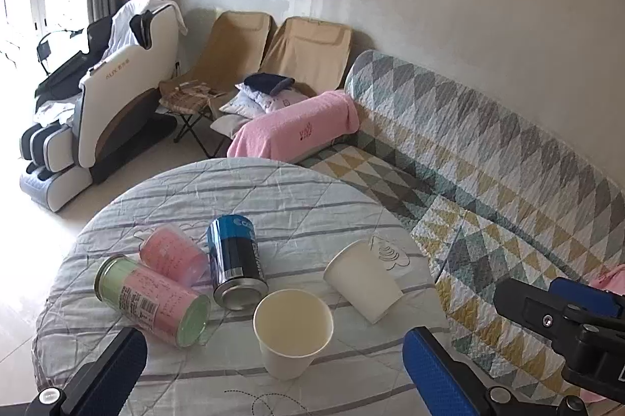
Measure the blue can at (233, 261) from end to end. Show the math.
True size ~ 12.3 cm
Opposite edges: (223, 216), (244, 308)
Size in the image = sqrt((244 - 223)**2 + (308 - 216)**2) = 94 px
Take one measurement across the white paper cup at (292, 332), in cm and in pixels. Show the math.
True size ~ 7.1 cm
Opposite edges: (259, 342), (332, 320)
Size in the image = sqrt((332 - 259)**2 + (342 - 320)**2) = 76 px
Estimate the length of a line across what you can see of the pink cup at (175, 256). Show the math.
True size ~ 8.4 cm
Opposite edges: (149, 236), (201, 277)
Size in the image = sqrt((201 - 149)**2 + (277 - 236)**2) = 66 px
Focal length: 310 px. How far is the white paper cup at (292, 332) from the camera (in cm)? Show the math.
Depth = focal length * true size / size in the image = 310 * 7.1 / 76 = 29.0 cm
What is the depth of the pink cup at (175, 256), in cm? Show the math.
Depth = focal length * true size / size in the image = 310 * 8.4 / 66 = 39.5 cm
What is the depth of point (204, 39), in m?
2.017
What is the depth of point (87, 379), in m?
0.076
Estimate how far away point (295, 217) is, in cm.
49.7
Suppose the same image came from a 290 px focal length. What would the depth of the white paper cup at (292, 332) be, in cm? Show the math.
Depth = focal length * true size / size in the image = 290 * 7.1 / 76 = 27.1 cm
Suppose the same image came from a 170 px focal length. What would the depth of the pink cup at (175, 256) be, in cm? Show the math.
Depth = focal length * true size / size in the image = 170 * 8.4 / 66 = 21.6 cm
